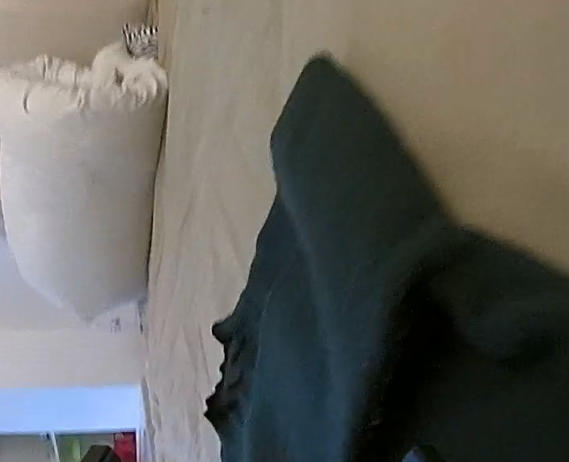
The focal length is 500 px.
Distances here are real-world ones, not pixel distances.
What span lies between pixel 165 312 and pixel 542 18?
85.0 cm

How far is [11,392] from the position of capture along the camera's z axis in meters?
1.890

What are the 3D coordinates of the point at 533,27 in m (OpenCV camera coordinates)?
(0.073, -0.063, 0.126)

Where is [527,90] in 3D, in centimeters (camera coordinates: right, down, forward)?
(7.1, -4.4, 13.0)

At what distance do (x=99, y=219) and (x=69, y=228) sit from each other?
0.083m

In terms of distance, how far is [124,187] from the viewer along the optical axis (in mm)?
1136

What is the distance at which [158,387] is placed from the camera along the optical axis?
95.3 centimetres

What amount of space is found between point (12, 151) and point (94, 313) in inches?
19.24

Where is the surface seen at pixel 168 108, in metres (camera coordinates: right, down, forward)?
(-0.234, -0.258, 0.992)

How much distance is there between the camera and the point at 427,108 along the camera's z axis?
0.179m

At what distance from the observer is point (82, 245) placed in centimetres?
115.8

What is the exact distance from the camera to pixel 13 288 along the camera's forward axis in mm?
2102

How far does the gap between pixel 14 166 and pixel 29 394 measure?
1.273m

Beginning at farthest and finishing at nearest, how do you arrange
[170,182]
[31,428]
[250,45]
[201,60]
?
[31,428], [170,182], [201,60], [250,45]

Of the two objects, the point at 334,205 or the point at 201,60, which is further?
the point at 201,60

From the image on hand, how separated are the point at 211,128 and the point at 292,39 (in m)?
0.269

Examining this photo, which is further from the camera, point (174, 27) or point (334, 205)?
point (174, 27)

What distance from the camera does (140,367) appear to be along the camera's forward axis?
2.133m

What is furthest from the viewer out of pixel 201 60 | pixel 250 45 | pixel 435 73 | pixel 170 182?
pixel 170 182

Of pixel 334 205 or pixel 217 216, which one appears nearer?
pixel 334 205

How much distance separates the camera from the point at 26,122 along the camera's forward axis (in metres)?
1.063

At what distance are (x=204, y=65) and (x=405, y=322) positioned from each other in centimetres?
58.1

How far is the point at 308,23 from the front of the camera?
11.71 inches
